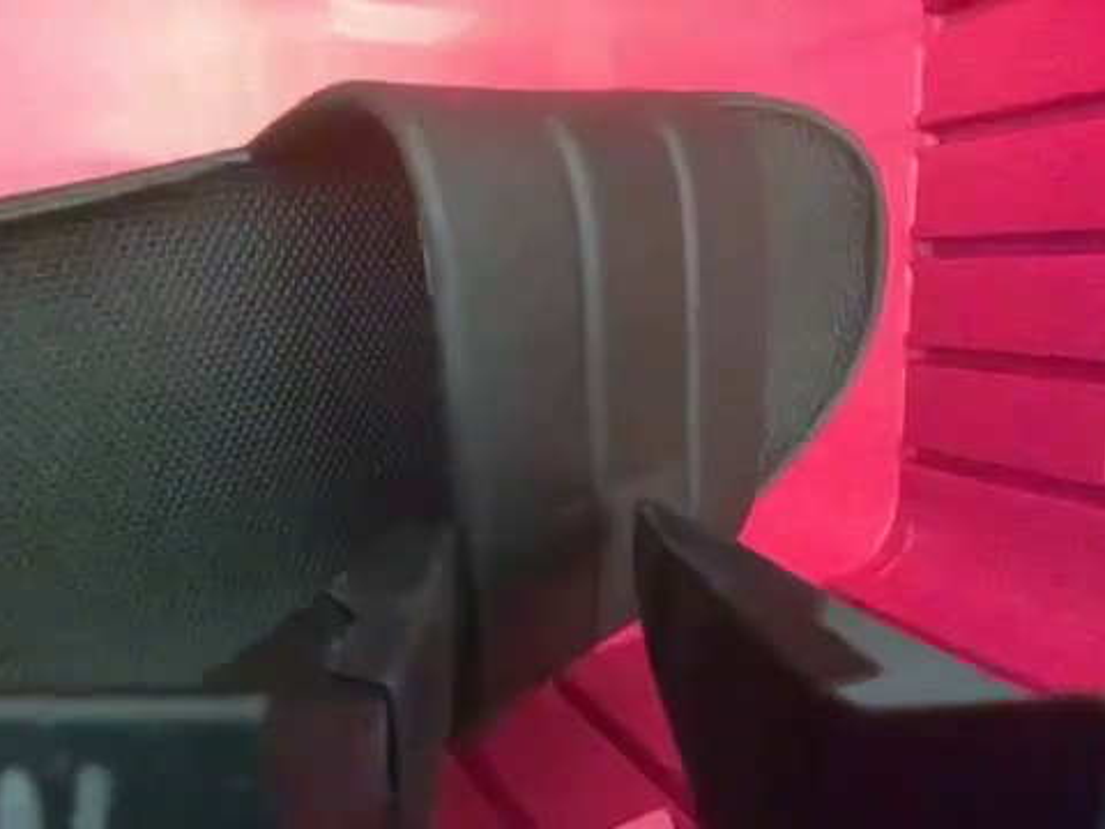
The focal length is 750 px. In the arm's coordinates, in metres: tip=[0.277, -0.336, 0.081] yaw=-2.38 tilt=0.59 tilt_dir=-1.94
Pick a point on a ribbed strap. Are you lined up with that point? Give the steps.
Ribbed strap: at (544, 574)
Going straight down, the gripper lands at: (531, 536)
Gap right in the picture ≈ -0.001 m
Gap up in the picture ≈ -0.004 m
Picture right, in the arm's axes = (cos(yaw), sin(yaw)) = (cos(-2.38), sin(-2.38)) = (-0.724, -0.690)
Picture up, in the arm's axes = (-sin(yaw), cos(yaw)) = (0.690, -0.724)
Move = gap right · picture right + gap up · picture up = -0.001 · (-0.724, -0.690) + (-0.004) · (0.690, -0.724) = (-0.002, 0.004) m
Target = tip + move = (0.277, -0.336) + (-0.002, 0.004) = (0.275, -0.332) m
Distance to move = √((-0.002)² + 0.004²) = 0.004 m
Lined up (within 0.02 m)? 0.004 < 0.02, so yes
